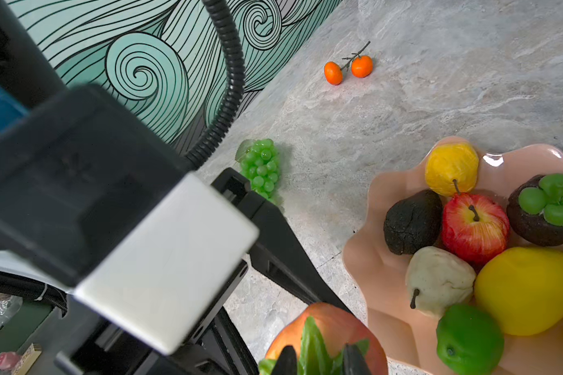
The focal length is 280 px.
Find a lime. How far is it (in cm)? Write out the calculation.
Location: (469, 330)
Endpoints: (453, 370), (484, 312)
Size in the image = √((484 − 453)² + (370 − 312)²) = 66 px
Physical size ≈ 5.2 cm
Distance from the camera = focal length × physical size ÷ size in the image = 280 × 5.2 ÷ 66 = 22.1 cm
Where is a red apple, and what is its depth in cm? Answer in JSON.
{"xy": [474, 231], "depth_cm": 26.6}
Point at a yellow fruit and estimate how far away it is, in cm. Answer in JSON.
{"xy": [529, 281], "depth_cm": 22.8}
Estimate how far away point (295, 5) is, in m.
0.719
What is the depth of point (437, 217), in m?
0.303
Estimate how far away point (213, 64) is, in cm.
65.4
